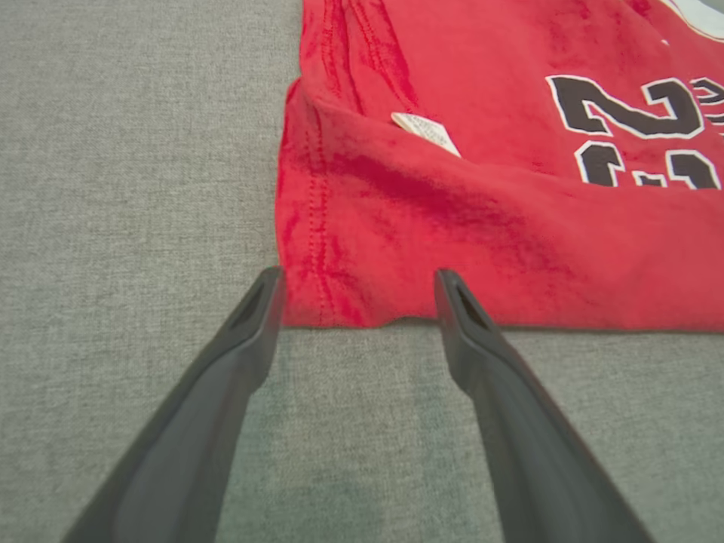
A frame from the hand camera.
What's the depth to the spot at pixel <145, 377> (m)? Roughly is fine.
0.11 m

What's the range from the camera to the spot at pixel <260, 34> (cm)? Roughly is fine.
19 cm

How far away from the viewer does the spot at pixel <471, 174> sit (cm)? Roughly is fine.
13 cm

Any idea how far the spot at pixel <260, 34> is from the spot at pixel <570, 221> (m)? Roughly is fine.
0.18 m

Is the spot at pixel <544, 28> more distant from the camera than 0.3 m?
no

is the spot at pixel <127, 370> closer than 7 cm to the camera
no

